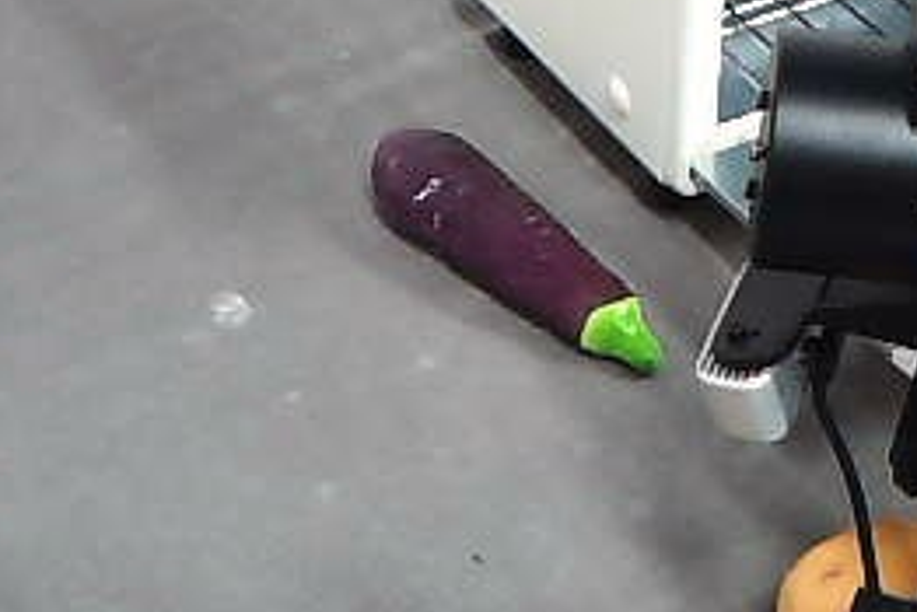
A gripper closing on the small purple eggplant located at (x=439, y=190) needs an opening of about 0.039 m.
